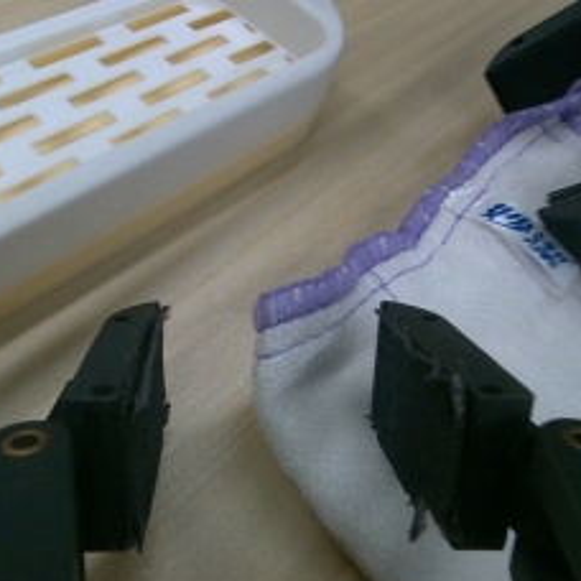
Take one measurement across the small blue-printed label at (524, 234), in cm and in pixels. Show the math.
True size: about 2.5 cm
Edges: (490, 204), (573, 278)
Apparent size = sqrt((573 - 490)^2 + (278 - 204)^2) = 111 px
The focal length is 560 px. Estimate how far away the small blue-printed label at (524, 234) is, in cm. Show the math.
Distance = focal length * true size / apparent size = 560 * 2.5 / 111 = 12.6 cm
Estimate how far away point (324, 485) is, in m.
0.097
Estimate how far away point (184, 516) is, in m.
0.105
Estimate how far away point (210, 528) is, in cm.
10.4
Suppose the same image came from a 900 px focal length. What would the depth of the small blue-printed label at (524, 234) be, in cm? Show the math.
Distance = focal length * true size / apparent size = 900 * 2.5 / 111 = 20.3 cm
